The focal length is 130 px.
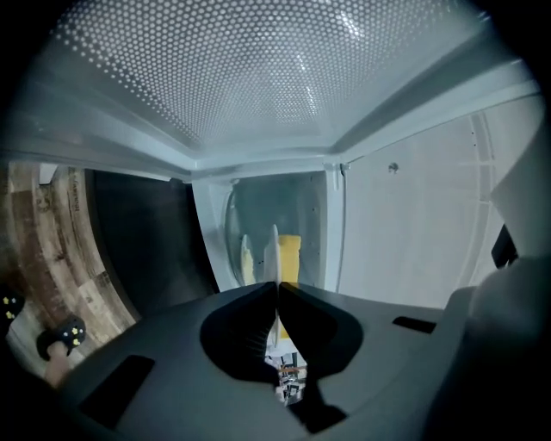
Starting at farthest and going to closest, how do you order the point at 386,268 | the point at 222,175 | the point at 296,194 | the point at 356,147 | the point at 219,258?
the point at 386,268 > the point at 296,194 > the point at 219,258 > the point at 222,175 > the point at 356,147

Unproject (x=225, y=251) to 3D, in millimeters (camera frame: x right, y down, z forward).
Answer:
(-83, 52, 204)

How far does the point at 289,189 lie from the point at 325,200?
23.5cm

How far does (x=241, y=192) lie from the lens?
1.360 feet

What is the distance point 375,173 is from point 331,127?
3.67m

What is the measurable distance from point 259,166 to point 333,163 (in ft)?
0.34

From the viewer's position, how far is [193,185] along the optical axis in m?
0.17

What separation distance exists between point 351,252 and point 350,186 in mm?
2241

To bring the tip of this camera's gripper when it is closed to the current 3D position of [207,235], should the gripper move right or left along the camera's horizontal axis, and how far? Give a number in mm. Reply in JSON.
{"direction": "left", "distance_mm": 114}

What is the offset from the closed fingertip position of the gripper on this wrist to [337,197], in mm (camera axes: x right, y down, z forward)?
(89, -90, 82)

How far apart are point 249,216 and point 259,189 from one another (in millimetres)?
98

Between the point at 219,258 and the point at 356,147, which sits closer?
the point at 356,147

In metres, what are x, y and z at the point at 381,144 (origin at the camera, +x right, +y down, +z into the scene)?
(0.097, -0.070, 0.089)

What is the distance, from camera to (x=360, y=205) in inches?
135.33

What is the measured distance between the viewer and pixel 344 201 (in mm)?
195

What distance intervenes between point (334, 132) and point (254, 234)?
15.46 inches

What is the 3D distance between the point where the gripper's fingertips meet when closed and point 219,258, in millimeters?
139

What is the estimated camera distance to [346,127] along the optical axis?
87mm

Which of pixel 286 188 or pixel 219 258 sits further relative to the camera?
pixel 286 188

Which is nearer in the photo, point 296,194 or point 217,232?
point 217,232

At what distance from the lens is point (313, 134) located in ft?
0.35

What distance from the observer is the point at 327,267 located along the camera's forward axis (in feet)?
0.73

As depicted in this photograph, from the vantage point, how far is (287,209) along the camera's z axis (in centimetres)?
43.7

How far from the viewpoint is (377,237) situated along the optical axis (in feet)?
9.51

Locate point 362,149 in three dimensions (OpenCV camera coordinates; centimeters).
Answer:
(8.9, -7.2, 10.8)

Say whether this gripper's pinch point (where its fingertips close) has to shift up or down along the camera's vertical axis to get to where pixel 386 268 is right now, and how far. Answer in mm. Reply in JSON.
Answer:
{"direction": "down", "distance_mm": 1144}

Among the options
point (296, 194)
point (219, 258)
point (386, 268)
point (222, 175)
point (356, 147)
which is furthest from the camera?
point (386, 268)
